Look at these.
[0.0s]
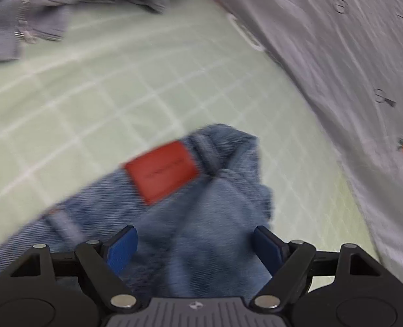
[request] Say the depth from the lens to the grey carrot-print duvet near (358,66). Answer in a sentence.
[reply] The distance between the camera and the grey carrot-print duvet near (358,66) comes out to 35.4cm.
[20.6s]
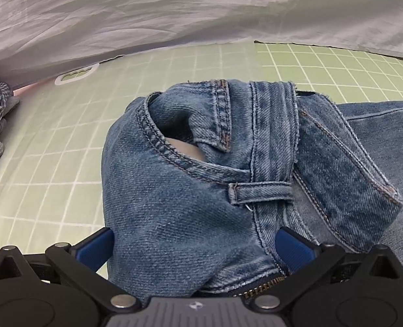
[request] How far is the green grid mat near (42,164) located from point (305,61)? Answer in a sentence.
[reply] A string stretched from the green grid mat near (42,164) to point (305,61) would measure 36.8cm.
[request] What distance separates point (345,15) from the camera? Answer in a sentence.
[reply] By my estimate, point (345,15) is 29.2cm from the camera.
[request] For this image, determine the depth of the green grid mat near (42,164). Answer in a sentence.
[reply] In this image, the depth of the green grid mat near (42,164) is roughly 24.6cm.
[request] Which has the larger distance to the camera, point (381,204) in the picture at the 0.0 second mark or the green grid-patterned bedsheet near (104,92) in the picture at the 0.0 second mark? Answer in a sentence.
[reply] Looking at point (381,204) in the picture at the 0.0 second mark and the green grid-patterned bedsheet near (104,92) in the picture at the 0.0 second mark, the one further back is point (381,204) in the picture at the 0.0 second mark.
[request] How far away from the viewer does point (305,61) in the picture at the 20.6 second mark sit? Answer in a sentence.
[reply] Relative to the camera, point (305,61) in the picture at the 20.6 second mark sits at a depth of 30.0cm.
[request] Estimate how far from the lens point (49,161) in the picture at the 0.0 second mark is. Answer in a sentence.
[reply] The camera is separated from point (49,161) in the picture at the 0.0 second mark by 14.7cm.
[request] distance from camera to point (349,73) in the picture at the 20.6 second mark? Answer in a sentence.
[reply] The picture puts point (349,73) in the picture at the 20.6 second mark at a depth of 27.7cm.
